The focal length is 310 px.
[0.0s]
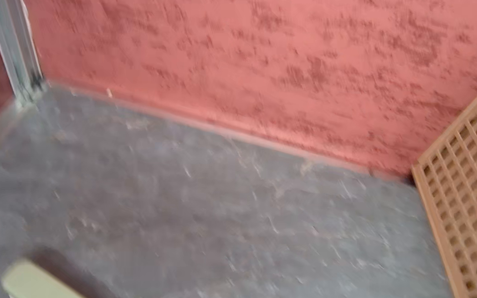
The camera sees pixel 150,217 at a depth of 37 cm.
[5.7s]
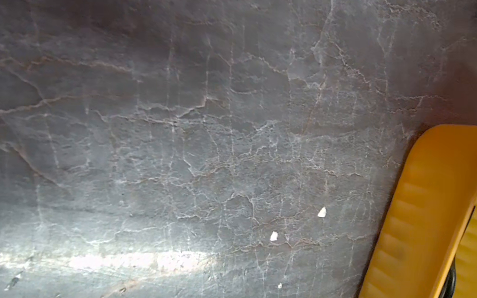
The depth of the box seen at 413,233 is 26 cm.
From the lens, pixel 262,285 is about 22 cm away.
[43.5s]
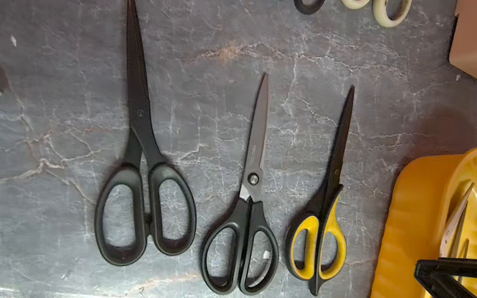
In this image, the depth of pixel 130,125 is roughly 21 cm.
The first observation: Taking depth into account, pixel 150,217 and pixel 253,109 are 24 cm apart.
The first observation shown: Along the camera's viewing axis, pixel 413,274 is 41 cm out.
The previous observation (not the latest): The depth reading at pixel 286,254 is 23 cm.
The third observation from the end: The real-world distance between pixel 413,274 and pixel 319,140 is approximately 24 cm.
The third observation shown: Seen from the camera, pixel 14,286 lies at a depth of 19 cm.
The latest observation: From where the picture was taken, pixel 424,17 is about 33 cm away.
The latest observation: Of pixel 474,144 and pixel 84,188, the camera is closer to pixel 84,188.
